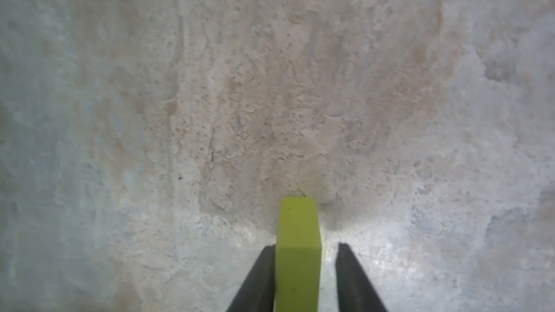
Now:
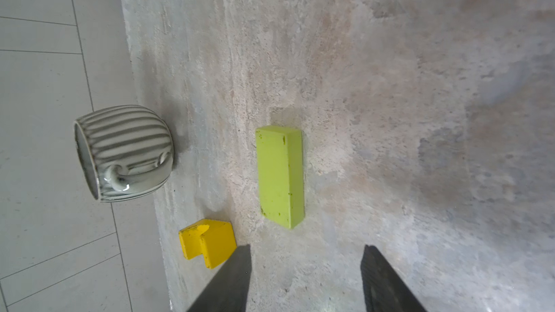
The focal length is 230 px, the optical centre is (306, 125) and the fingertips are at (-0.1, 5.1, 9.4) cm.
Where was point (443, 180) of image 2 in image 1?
[501, 254]
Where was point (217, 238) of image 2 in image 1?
out of view
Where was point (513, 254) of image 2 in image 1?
[535, 306]
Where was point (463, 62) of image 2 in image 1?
[552, 151]
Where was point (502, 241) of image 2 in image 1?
[530, 298]
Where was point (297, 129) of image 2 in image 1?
[325, 189]
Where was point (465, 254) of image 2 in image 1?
out of view
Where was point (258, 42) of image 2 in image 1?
[270, 37]
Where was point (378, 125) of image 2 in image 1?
[452, 198]
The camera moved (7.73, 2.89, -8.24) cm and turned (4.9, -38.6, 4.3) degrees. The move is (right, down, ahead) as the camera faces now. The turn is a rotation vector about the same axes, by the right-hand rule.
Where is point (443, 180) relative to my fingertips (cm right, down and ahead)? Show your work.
In image 1: (501, 254)
Lens distortion: small
Corrected for the turn = (501, 254) rotated by (-4.9, 38.6, -4.3) degrees = (1849, 749)
Shift in x = 1849 − 443 = 1406 px
Pixels from centre = 1849 − 306 = 1543 px
Depth = (focal length × move right − pixels from centre × move ahead) ÷ shift = (230 × 7.73 − 1543 × (-8.24)) ÷ 1406 = (1777.9 − (-12714.32)) ÷ 1406 = 14492.22 ÷ 1406 = 10.3 cm
Right of the camera ≈ 6.2 cm
Down from the camera ≈ 2.3 cm
From the fingertips = (right, down, depth) − fingertips = (6.2, 2.3, 10.3) − (-0.1, 5.1, 9.4) = (6.3, -2.8, 0.9) cm
Would the fingertips close on that exact spot? no
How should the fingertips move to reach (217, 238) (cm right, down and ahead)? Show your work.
In image 1: out of view, so can't triangulate
Estimated depth ≈ 21.2 cm
Right of the camera ≈ -8.1 cm
Down from the camera ≈ 9.7 cm
From the fingertips = (right, down, depth) − fingertips = (-8.1, 9.7, 21.2) − (-0.1, 5.1, 9.4) = (-8.0, 4.6, 11.8) cm
Would the fingertips close on that exact spot? no
